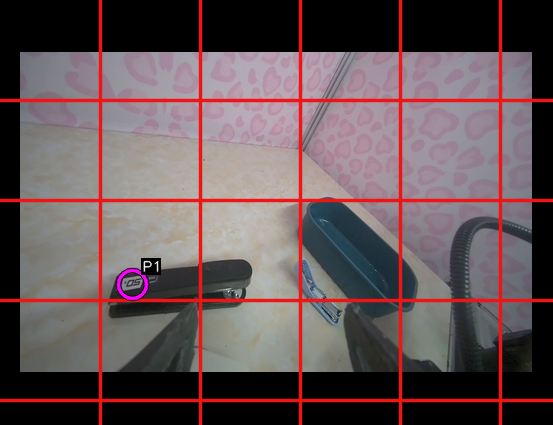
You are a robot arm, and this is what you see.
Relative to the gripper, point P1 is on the left.
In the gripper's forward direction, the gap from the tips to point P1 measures 0.074 meters.
